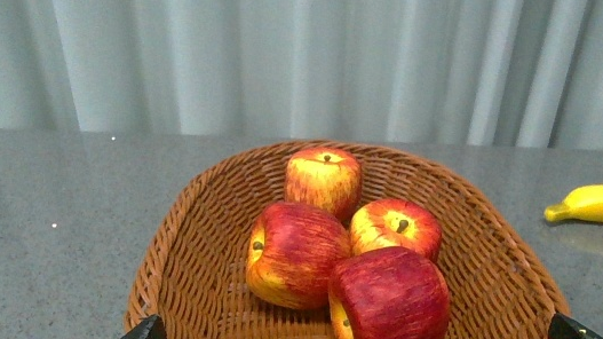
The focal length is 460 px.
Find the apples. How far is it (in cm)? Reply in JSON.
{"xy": [390, 306], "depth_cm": 23.5}
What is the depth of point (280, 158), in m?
0.440
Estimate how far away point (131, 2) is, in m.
0.614
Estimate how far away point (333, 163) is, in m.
0.388
